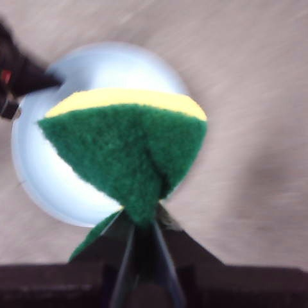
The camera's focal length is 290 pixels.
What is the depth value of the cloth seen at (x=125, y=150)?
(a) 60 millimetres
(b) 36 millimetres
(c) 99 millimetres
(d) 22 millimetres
c
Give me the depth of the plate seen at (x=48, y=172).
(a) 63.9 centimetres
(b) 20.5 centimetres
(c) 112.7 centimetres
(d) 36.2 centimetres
d
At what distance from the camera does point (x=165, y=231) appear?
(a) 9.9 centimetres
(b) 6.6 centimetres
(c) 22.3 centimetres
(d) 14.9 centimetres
a
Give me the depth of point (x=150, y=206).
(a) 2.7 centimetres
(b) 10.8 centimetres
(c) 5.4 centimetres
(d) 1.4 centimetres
b
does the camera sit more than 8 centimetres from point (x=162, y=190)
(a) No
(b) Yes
b
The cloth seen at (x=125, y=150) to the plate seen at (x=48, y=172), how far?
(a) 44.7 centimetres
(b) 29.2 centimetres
b
